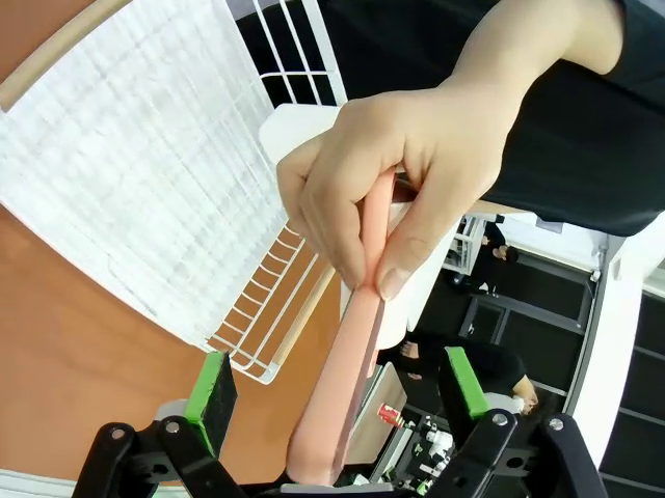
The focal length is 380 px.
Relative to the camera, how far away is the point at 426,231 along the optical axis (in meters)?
0.18

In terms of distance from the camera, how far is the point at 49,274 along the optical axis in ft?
0.96

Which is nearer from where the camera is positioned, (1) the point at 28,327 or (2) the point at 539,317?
(1) the point at 28,327

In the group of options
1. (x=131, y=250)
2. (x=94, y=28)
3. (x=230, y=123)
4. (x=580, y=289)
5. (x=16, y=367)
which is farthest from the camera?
(x=580, y=289)

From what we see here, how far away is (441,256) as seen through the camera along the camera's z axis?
1659 mm

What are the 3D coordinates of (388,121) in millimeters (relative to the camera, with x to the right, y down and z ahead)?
(27, -64, 173)

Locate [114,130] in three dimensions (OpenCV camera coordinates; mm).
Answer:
(-214, -123, 316)

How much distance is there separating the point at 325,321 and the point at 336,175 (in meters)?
0.73

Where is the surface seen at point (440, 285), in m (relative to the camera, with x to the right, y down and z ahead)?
(1.575, 0.448, 5.299)

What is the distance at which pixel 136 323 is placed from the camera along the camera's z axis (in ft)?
1.34

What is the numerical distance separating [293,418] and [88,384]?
24.44 inches

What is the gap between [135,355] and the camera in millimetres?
415

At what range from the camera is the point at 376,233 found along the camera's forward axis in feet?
0.63

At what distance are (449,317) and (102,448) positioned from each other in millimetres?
5367

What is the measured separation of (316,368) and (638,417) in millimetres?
5043

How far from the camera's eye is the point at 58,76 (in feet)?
0.80

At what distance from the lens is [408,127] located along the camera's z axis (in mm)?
175

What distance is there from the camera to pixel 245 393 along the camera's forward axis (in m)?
0.67

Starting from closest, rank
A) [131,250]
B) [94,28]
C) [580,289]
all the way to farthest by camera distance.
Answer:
[94,28] → [131,250] → [580,289]

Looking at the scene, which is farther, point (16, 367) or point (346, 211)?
point (16, 367)

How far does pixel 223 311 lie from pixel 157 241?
0.18m

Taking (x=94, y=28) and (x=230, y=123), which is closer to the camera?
(x=94, y=28)

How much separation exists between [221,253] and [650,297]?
5550mm
